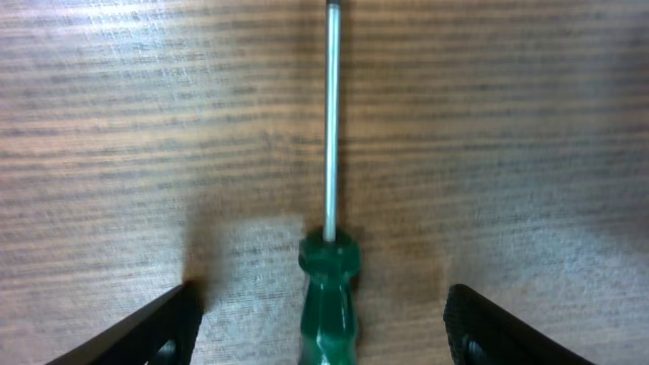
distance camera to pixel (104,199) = 8.5 cm
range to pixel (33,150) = 8.0 cm
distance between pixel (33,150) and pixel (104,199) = 1.9 cm
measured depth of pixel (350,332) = 8.6 cm
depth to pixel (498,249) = 9.6 cm
